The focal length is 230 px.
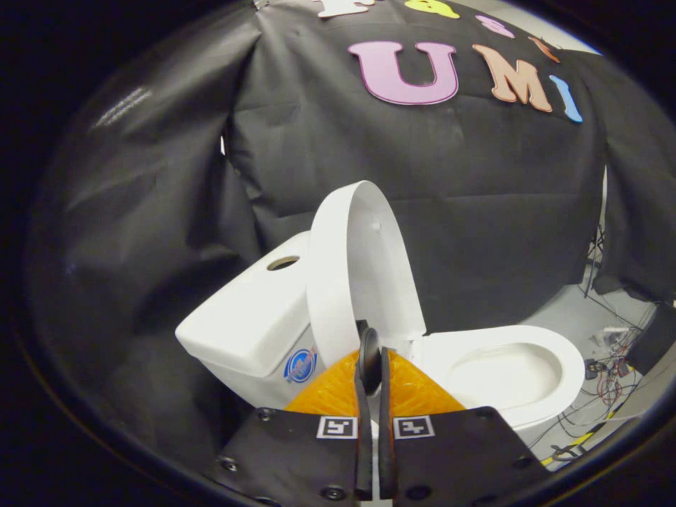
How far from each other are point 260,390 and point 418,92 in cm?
76.2

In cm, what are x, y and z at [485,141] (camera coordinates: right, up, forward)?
(40.3, 38.4, 50.5)

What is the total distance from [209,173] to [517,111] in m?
0.89

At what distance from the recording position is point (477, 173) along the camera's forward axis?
0.55 m

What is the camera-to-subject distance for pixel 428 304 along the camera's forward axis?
2.352ft

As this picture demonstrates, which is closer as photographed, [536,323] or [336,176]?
[336,176]

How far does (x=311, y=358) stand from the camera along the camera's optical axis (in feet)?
0.71

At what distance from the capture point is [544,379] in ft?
0.90

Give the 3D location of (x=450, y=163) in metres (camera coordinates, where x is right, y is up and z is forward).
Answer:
(0.295, 0.290, 0.541)

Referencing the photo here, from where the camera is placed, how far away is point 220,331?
17.7 cm

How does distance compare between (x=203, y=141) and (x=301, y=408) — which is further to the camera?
(x=203, y=141)

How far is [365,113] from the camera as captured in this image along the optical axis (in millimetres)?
497

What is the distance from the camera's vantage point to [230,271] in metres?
0.43

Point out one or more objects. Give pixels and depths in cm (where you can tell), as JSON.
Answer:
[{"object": "seat", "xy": [545, 347], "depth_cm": 31.1}, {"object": "tank", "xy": [253, 325], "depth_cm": 17.7}, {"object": "floor", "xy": [574, 310], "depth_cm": 65.3}, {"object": "toilet lid", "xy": [360, 268]}]

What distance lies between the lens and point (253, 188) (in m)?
0.52

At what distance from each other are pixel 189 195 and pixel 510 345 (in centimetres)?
75.1

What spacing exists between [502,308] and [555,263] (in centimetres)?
33.6

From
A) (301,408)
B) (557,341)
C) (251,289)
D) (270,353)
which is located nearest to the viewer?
(301,408)
